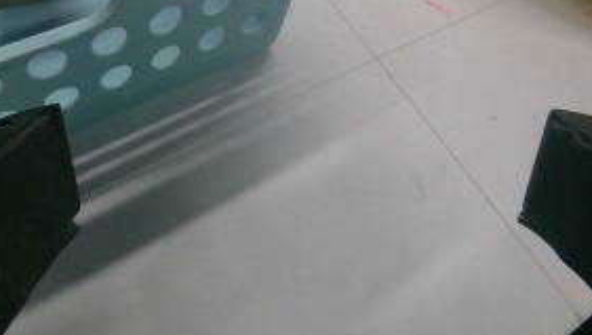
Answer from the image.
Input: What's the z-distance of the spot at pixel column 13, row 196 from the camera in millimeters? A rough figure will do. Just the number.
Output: 66
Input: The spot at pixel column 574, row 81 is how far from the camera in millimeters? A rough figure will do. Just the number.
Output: 189
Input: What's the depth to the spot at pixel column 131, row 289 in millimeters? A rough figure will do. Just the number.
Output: 119
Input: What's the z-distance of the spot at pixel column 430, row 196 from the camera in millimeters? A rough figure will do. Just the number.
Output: 151
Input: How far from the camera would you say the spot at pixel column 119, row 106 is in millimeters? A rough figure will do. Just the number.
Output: 135
